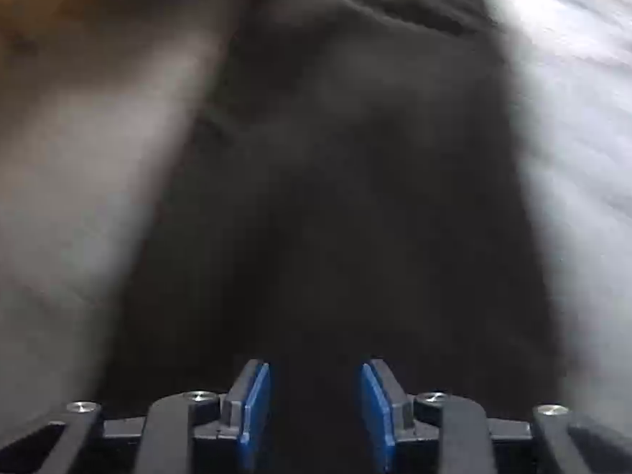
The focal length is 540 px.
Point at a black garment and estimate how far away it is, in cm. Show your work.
Position in the image: (340, 215)
Edge pixels: (143, 244), (535, 244)
Apparent span = 535 - 143 = 392 px
Physical span ≈ 21.3 cm
Distance = focal length · physical span / apparent span = 540 · 21.3 / 392 = 29.3 cm
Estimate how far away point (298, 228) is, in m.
0.278
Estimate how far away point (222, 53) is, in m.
0.405
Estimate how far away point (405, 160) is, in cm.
29.6
